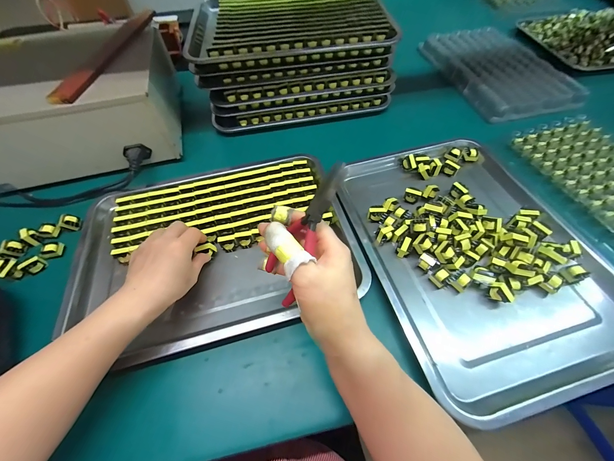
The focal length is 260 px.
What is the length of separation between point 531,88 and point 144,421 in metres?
0.871

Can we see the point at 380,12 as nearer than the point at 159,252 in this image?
No

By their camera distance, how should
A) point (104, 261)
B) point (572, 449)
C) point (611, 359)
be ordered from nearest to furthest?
1. point (611, 359)
2. point (104, 261)
3. point (572, 449)

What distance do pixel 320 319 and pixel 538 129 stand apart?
22.88 inches

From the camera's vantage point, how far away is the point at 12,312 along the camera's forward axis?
0.312m

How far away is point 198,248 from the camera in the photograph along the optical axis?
354mm

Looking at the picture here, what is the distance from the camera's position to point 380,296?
1.133ft

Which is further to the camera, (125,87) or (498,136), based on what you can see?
(498,136)

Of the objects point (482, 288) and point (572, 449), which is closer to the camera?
point (482, 288)

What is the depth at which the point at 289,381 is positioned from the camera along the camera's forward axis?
0.289 meters

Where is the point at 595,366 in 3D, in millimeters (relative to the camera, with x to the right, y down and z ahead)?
(304, 144, 274)

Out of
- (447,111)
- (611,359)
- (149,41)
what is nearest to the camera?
(611,359)

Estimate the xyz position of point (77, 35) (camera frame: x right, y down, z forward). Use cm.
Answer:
(-45.8, -39.0, 51.9)

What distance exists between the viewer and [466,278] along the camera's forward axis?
0.332 metres

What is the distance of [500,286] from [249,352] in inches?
12.39

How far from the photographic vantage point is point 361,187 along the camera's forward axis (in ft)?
1.489

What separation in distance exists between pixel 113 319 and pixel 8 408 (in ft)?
0.281

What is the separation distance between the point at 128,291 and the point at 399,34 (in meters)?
0.578

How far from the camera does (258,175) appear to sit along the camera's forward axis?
0.451 metres

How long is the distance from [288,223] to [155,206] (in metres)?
0.294

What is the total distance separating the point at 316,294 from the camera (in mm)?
190

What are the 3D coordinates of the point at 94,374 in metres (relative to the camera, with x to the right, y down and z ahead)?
(-0.203, 0.137, 0.248)

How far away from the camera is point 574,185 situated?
1.361 ft
